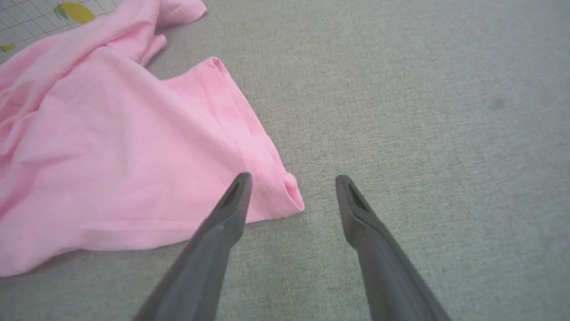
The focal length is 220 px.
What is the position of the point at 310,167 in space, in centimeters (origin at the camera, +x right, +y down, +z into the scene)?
(1.7, 0.5, 14.5)

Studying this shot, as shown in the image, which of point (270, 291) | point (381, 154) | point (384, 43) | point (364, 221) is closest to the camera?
point (364, 221)

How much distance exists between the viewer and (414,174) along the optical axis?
0.443 feet

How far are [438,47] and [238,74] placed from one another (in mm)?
171

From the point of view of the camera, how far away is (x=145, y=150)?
153mm

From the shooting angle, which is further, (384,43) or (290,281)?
(384,43)

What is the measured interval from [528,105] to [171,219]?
25.4 centimetres

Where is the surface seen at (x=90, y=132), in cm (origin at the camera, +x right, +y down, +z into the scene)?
(-15.2, -2.1, 16.7)

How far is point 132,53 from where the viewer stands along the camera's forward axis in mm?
193

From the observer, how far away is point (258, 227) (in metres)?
0.134

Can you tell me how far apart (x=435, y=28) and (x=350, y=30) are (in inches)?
2.95

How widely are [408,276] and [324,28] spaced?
0.216m

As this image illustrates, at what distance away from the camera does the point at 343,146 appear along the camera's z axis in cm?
14.8

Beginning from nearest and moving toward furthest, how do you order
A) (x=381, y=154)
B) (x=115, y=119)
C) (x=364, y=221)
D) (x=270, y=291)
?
(x=364, y=221) < (x=270, y=291) < (x=381, y=154) < (x=115, y=119)

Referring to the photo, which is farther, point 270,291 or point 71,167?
point 71,167

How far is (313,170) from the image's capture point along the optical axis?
14.4 cm

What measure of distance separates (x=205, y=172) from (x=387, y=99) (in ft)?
0.456

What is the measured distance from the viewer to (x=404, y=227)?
0.124 m

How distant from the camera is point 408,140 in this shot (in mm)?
144

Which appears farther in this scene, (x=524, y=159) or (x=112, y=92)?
(x=112, y=92)

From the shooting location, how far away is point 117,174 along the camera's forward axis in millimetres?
147

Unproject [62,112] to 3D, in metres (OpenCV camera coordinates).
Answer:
(-0.181, -0.038, 0.172)

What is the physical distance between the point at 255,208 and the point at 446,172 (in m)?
0.119
